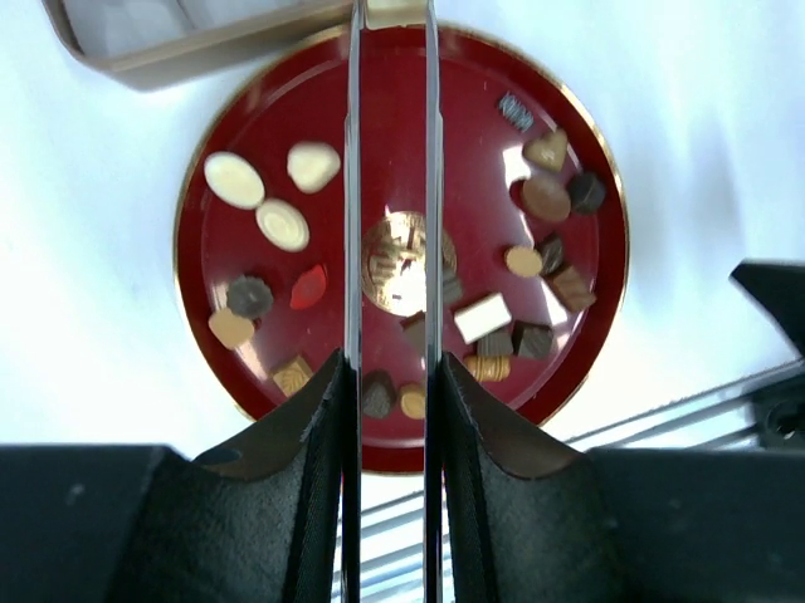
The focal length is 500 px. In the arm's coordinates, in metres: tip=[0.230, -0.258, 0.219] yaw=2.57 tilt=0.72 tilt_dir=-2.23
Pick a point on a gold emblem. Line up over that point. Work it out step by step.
Gold emblem: at (394, 261)
Going straight down, the gripper lands at: (371, 284)
Offset right in the picture ≈ 0.016 m
Offset up in the picture ≈ 0.015 m
Picture right, in the arm's axes = (cos(yaw), sin(yaw)) = (cos(2.57), sin(2.57)) = (-0.841, 0.541)
Picture up, in the arm's axes = (-sin(yaw), cos(yaw)) = (-0.541, -0.841)
Move = offset right × picture right + offset up × picture up = 0.016 × (-0.841, 0.541) + 0.015 × (-0.541, -0.841) = (-0.022, -0.004) m
New position = tip + move = (0.230, -0.258) + (-0.022, -0.004) = (0.208, -0.262) m
Length of the move = √((-0.022)² + (-0.004)²) = 0.022 m
Lined up before moving (within 0.02 m)? 0.022 ≥ 0.02, so no
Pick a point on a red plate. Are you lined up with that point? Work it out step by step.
Red plate: at (466, 151)
Going straight down, the gripper lands at: (371, 284)
Offset right in the picture ≈ 0.064 m
Offset up in the picture ≈ 0.090 m
Picture right, in the arm's axes = (cos(yaw), sin(yaw)) = (cos(2.57), sin(2.57)) = (-0.841, 0.541)
Picture up, in the arm's axes = (-sin(yaw), cos(yaw)) = (-0.541, -0.841)
Move = offset right × picture right + offset up × picture up = 0.064 × (-0.841, 0.541) + 0.090 × (-0.541, -0.841) = (-0.103, -0.041) m
New position = tip + move = (0.230, -0.258) + (-0.103, -0.041) = (0.127, -0.299) m
Length of the move = √((-0.103)² + (-0.041)²) = 0.111 m
Lined up (within 0.02 m)? 0.111 ≥ 0.02, so no
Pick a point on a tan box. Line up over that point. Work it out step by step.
Tan box: at (189, 57)
Going straight down, the gripper lands at: (371, 284)
Offset right in the picture ≈ -0.109 m
Offset up in the picture ≈ 0.139 m
Picture right, in the arm's axes = (cos(yaw), sin(yaw)) = (cos(2.57), sin(2.57)) = (-0.841, 0.541)
Picture up, in the arm's axes = (-sin(yaw), cos(yaw)) = (-0.541, -0.841)
Move = offset right × picture right + offset up × picture up = -0.109 × (-0.841, 0.541) + 0.139 × (-0.541, -0.841) = (0.016, -0.176) m
New position = tip + move = (0.230, -0.258) + (0.016, -0.176) = (0.246, -0.434) m
Length of the move = √(0.016² + (-0.176)²) = 0.177 m
Lined up before moving (within 0.02 m)? 0.177 ≥ 0.02, so no
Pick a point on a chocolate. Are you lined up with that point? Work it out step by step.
Chocolate: at (234, 180)
Going straight down, the gripper lands at: (371, 284)
Offset right in the picture ≈ -0.087 m
Offset up in the picture ≈ 0.069 m
Picture right, in the arm's axes = (cos(yaw), sin(yaw)) = (cos(2.57), sin(2.57)) = (-0.841, 0.541)
Picture up, in the arm's axes = (-sin(yaw), cos(yaw)) = (-0.541, -0.841)
Move = offset right × picture right + offset up × picture up = -0.087 × (-0.841, 0.541) + 0.069 × (-0.541, -0.841) = (0.036, -0.105) m
New position = tip + move = (0.230, -0.258) + (0.036, -0.105) = (0.266, -0.363) m
Length of the move = √(0.036² + (-0.105)²) = 0.111 m
Lined up (within 0.02 m)? 0.111 ≥ 0.02, so no
